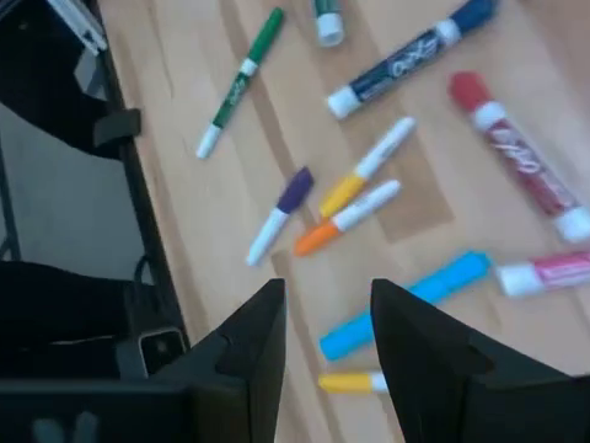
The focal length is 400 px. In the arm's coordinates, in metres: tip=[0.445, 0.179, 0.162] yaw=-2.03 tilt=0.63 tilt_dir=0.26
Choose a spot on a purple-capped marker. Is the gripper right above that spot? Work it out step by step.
Purple-capped marker: at (298, 188)
Where the gripper would land: (417, 275)
Offset right in the picture ≈ -0.082 m
Offset up in the picture ≈ 0.063 m
Picture right, in the arm's axes = (cos(yaw), sin(yaw)) = (cos(-2.03), sin(-2.03)) = (-0.443, -0.896)
Picture up, in the arm's axes = (-sin(yaw), cos(yaw)) = (0.896, -0.443)
Move = offset right × picture right + offset up × picture up = -0.082 × (-0.443, -0.896) + 0.063 × (0.896, -0.443) = (0.093, 0.046) m
Target = tip + move = (0.445, 0.179) + (0.093, 0.046) = (0.538, 0.225) m
Distance to move = √(0.093² + 0.046²) = 0.104 m
Lined up (within 0.02 m)? 0.104 ≥ 0.02, so no
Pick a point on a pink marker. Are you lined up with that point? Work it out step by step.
Pink marker: at (566, 270)
Where the gripper would land: (417, 275)
Offset right in the picture ≈ 0.081 m
Offset up in the picture ≈ 0.005 m
Picture right, in the arm's axes = (cos(yaw), sin(yaw)) = (cos(-2.03), sin(-2.03)) = (-0.443, -0.896)
Picture up, in the arm's axes = (-sin(yaw), cos(yaw)) = (0.896, -0.443)
Move = offset right × picture right + offset up × picture up = 0.081 × (-0.443, -0.896) + 0.005 × (0.896, -0.443) = (-0.031, -0.075) m
Target = tip + move = (0.445, 0.179) + (-0.031, -0.075) = (0.414, 0.104) m
Distance to move = √((-0.031)² + (-0.075)²) = 0.081 m
Lined up (within 0.02 m)? 0.081 ≥ 0.02, so no
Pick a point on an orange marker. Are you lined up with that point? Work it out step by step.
Orange marker: at (375, 198)
Where the gripper would land: (417, 275)
Offset right in the picture ≈ -0.026 m
Offset up in the picture ≈ 0.052 m
Picture right, in the arm's axes = (cos(yaw), sin(yaw)) = (cos(-2.03), sin(-2.03)) = (-0.443, -0.896)
Picture up, in the arm's axes = (-sin(yaw), cos(yaw)) = (0.896, -0.443)
Move = offset right × picture right + offset up × picture up = -0.026 × (-0.443, -0.896) + 0.052 × (0.896, -0.443) = (0.058, 0.000) m
Target = tip + move = (0.445, 0.179) + (0.058, 0.000) = (0.503, 0.179) m
Distance to move = √(0.058² + 0.000²) = 0.058 m
Lined up (within 0.02 m)? 0.058 ≥ 0.02, so no
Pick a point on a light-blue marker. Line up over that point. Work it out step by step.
Light-blue marker: at (465, 271)
Where the gripper would land: (417, 275)
Offset right in the picture ≈ 0.030 m
Offset up in the picture ≈ 0.003 m
Picture right, in the arm's axes = (cos(yaw), sin(yaw)) = (cos(-2.03), sin(-2.03)) = (-0.443, -0.896)
Picture up, in the arm's axes = (-sin(yaw), cos(yaw)) = (0.896, -0.443)
Move = offset right × picture right + offset up × picture up = 0.030 × (-0.443, -0.896) + 0.003 × (0.896, -0.443) = (-0.011, -0.028) m
Target = tip + move = (0.445, 0.179) + (-0.011, -0.028) = (0.434, 0.151) m
Distance to move = √((-0.011)² + (-0.028)²) = 0.030 m
Lined up already (within 0.02 m)? 0.030 ≥ 0.02, so no
